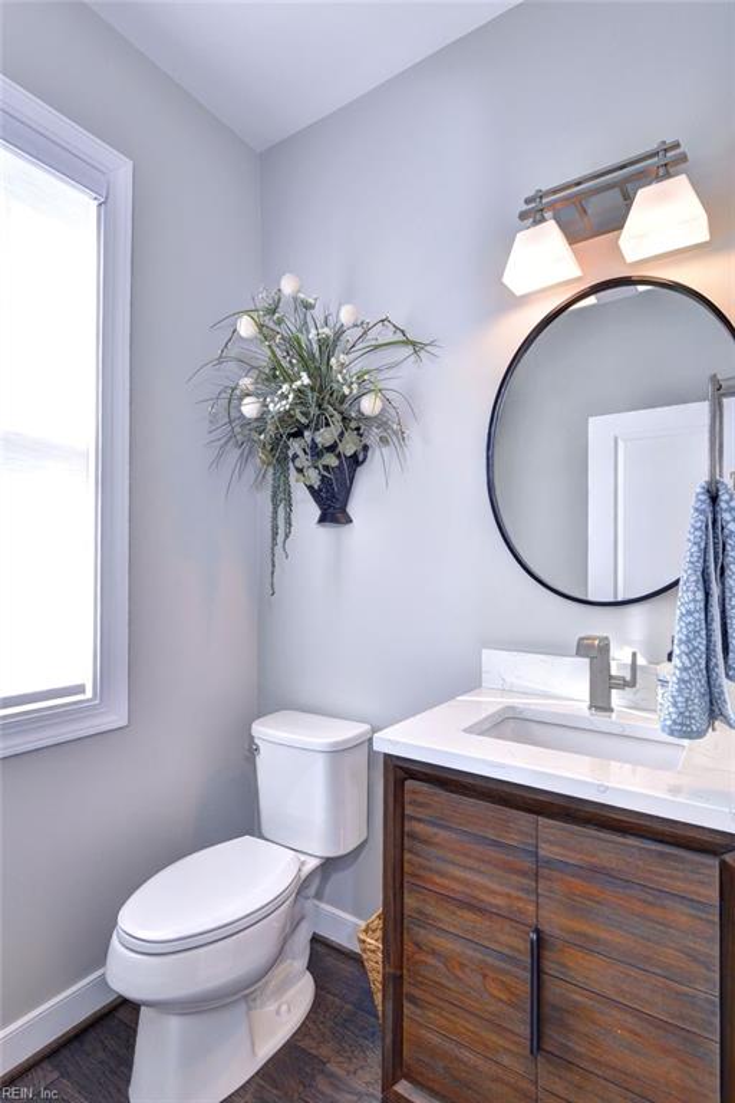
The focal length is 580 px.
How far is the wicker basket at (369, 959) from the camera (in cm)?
151.6
